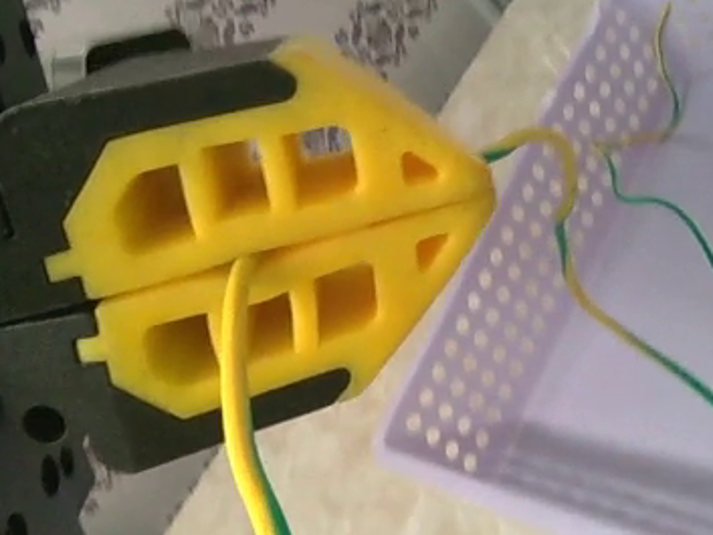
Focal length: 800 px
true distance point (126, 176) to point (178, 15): 61.6 cm
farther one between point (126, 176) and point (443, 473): Point (443, 473)
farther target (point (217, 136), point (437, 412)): Point (437, 412)
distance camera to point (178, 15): 66.6 cm
